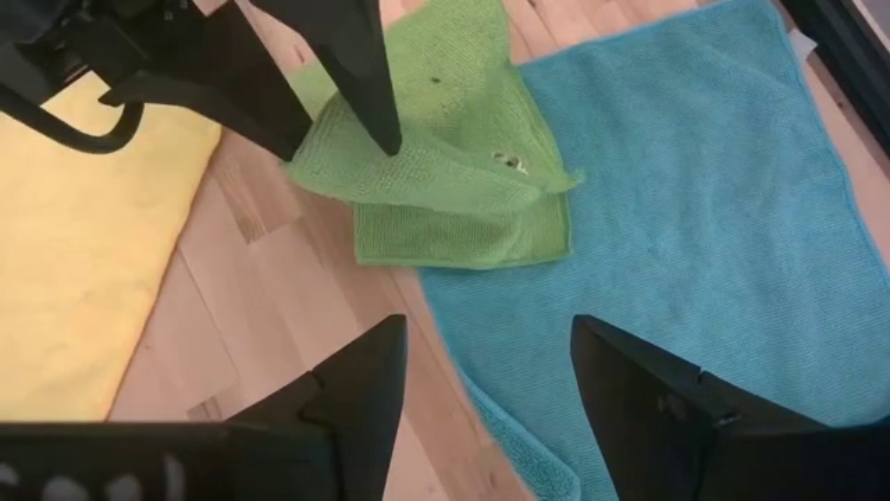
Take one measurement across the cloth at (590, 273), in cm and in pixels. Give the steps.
Real span ≈ 28.2 cm
Edge pixels: (436, 320), (852, 194)
Apparent span = √((852 − 436)² + (320 − 194)²) = 435 px
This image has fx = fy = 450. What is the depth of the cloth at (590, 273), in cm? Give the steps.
Distance = focal length × real span / apparent span = 450 × 28.2 / 435 = 29.2 cm
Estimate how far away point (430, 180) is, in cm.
20.4
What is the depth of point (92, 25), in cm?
13.3
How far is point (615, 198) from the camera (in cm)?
29.8
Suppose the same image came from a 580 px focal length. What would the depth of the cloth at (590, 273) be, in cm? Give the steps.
Distance = focal length × real span / apparent span = 580 × 28.2 / 435 = 37.6 cm
